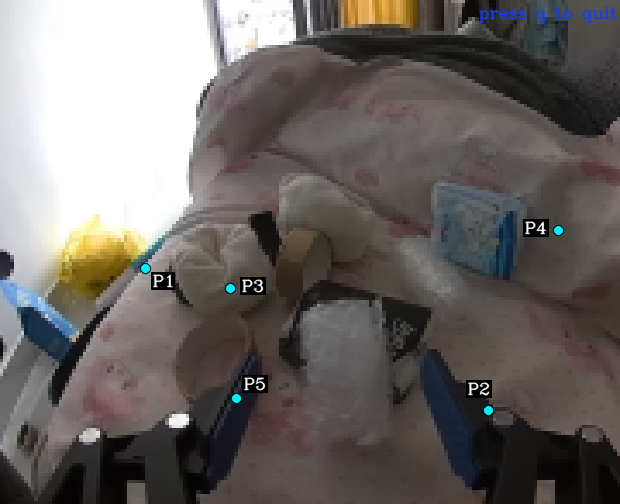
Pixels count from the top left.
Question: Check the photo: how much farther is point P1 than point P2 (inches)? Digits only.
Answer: 8.1

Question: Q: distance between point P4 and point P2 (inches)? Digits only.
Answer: 6.5

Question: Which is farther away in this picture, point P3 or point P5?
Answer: point P3

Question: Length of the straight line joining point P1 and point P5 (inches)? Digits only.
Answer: 9.2

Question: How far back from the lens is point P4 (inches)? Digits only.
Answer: 6.8

